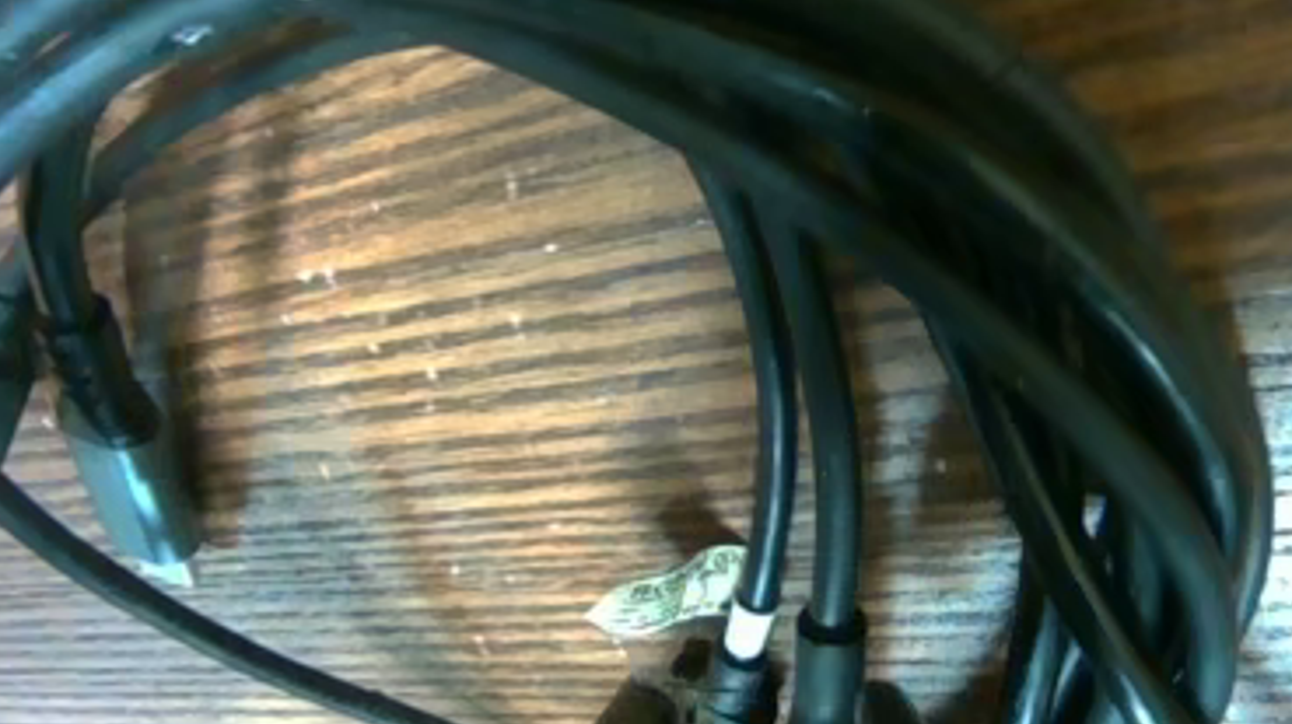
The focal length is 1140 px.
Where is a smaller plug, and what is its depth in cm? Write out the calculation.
Position in the image: (117, 428)
Edges: (77, 468), (171, 431)
Size in the image = sqrt((171 - 77)^2 + (468 - 431)^2) = 101 px
Physical size ≈ 1.1 cm
Distance from the camera = focal length * physical size / size in the image = 1140 * 1.1 / 101 = 12.4 cm
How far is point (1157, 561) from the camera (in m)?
0.087
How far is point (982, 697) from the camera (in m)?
0.114
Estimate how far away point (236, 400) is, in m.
0.127
